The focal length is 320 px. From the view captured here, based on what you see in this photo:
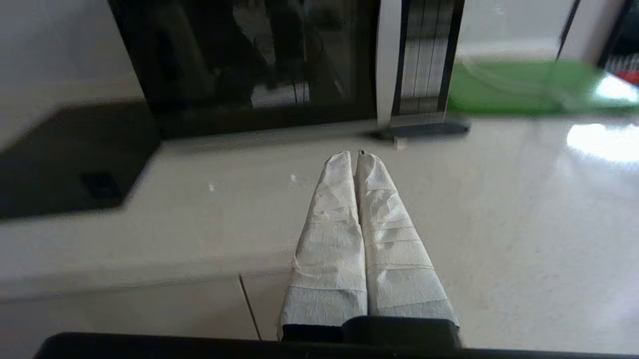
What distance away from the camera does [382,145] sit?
0.54 meters

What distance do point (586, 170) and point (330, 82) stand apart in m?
0.39

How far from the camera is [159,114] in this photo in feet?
1.66

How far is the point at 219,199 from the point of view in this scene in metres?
0.47

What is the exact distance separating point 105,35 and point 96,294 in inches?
26.18

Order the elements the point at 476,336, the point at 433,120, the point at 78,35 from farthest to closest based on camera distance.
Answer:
1. the point at 78,35
2. the point at 433,120
3. the point at 476,336

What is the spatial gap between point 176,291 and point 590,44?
1225 millimetres

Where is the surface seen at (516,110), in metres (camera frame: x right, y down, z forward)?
(0.357, -0.128, 0.583)

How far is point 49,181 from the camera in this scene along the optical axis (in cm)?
54.6

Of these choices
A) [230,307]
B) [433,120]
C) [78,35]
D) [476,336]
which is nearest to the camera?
[476,336]

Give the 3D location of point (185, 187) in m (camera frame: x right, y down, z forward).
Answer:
(-0.206, 0.010, 0.496)

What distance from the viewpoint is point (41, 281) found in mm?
376

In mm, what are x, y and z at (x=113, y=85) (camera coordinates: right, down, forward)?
(-530, -246, 821)

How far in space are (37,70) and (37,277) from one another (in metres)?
0.67

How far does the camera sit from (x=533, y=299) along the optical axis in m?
0.31

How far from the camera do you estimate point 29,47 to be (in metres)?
0.76

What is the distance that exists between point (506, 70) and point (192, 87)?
2.137 ft

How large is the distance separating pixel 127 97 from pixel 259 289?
2.140 ft

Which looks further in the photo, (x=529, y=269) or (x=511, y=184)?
(x=511, y=184)

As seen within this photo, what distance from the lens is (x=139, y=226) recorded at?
43.4cm

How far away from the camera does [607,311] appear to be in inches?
11.60

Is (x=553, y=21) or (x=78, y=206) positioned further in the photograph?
(x=553, y=21)
